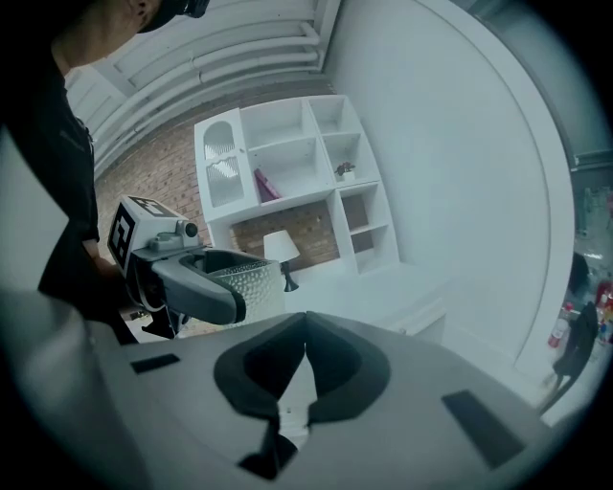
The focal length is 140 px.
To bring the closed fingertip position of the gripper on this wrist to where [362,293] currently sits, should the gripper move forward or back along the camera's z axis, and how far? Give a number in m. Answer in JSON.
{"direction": "forward", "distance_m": 0.481}

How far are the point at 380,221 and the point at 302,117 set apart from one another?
2.853ft

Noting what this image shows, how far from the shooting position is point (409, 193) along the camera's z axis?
0.742 meters

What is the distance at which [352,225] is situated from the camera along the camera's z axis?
3.463 ft

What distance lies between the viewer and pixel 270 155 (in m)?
0.770

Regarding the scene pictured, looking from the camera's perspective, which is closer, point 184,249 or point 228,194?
point 184,249

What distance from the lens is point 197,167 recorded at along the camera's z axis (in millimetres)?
620

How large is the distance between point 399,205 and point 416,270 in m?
0.458

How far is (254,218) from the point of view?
980mm

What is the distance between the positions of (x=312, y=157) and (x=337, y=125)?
0.387 metres

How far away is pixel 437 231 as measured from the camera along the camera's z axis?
62.7 cm

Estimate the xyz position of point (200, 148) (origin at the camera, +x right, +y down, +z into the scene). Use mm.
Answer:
(-593, -525, 613)

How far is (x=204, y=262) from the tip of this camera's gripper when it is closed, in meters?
0.132

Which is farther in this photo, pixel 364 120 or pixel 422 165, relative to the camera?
pixel 364 120

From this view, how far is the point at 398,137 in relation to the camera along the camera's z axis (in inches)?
25.46

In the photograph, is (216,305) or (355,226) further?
(355,226)

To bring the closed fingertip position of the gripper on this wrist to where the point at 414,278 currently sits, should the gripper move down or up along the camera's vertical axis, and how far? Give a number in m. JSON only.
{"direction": "down", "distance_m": 0.107}

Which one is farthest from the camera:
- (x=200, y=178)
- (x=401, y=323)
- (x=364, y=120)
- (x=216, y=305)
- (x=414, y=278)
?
(x=364, y=120)

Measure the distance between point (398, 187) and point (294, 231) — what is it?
76.4cm

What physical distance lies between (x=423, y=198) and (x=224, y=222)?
3.743 feet

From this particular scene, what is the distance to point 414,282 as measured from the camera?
0.524 meters

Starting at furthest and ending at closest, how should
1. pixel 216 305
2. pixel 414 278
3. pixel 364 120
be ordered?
pixel 364 120, pixel 414 278, pixel 216 305

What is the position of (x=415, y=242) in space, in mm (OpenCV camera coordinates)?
(699, -1, 810)

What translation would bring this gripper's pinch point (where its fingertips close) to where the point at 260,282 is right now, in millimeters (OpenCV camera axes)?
(-33, -19, 12)

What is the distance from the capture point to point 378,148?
33.03 inches

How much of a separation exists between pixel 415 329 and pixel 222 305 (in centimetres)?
64.8

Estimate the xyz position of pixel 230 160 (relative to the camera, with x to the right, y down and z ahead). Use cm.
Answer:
(-40.0, -43.1, 64.3)
